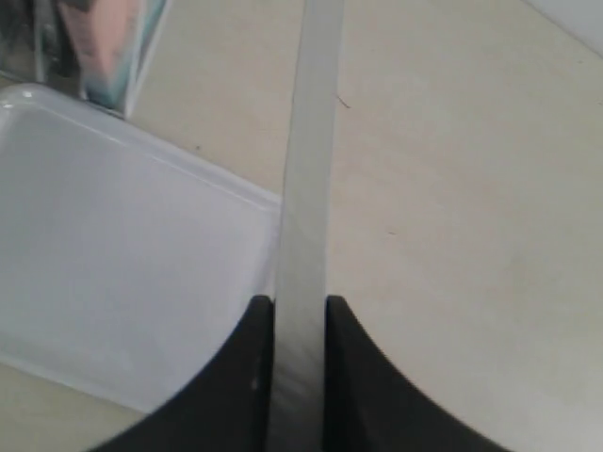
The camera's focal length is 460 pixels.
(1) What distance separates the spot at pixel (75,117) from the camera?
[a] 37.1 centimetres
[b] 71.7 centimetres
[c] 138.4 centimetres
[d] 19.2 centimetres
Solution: a
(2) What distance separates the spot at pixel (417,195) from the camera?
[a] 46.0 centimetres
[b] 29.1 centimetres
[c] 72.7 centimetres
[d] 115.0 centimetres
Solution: a
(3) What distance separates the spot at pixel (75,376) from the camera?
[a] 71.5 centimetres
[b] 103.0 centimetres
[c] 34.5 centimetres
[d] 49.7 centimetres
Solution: c
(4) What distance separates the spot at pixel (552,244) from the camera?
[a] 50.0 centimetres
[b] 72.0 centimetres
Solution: a
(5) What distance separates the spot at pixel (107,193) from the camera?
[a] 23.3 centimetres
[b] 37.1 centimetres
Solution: b
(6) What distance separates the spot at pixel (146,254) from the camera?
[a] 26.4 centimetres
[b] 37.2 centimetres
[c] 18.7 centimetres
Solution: b
